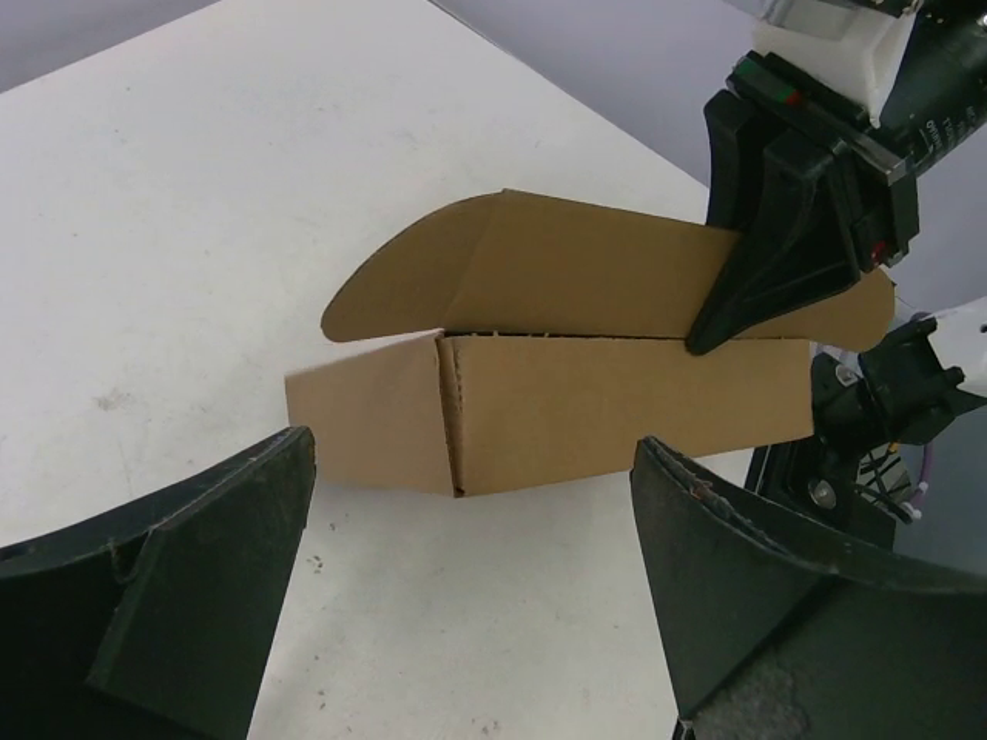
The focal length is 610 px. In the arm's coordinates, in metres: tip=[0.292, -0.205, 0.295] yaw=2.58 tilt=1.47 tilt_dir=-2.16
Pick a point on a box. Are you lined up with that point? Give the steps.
Box: at (552, 307)
Where the gripper would land, going straight down: (343, 639)
Offset right in the image: about 0.040 m
Offset up in the image: about 0.082 m
Image right, in the arm's axes = (cos(yaw), sin(yaw)) = (cos(2.58), sin(2.58)) = (-0.846, 0.533)
Image up, in the arm's axes = (-sin(yaw), cos(yaw)) = (-0.533, -0.846)
Move = offset right * image right + offset up * image up = 0.040 * (-0.846, 0.533) + 0.082 * (-0.533, -0.846) = (-0.078, -0.048) m
Target = tip + move = (0.292, -0.205) + (-0.078, -0.048) = (0.214, -0.253) m
Length of the move = sqrt((-0.078)^2 + (-0.048)^2) = 0.092 m
Lined up (within 0.02 m)? 0.092 >= 0.02, so no
